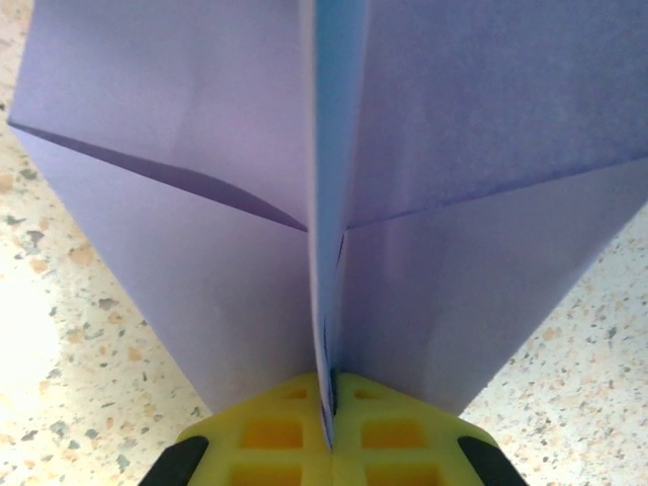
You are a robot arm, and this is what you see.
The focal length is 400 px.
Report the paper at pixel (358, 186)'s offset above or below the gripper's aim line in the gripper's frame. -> Up 0.046m
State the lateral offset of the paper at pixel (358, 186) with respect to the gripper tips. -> Right 0.006m
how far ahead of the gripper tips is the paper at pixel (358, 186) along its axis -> 0.013m
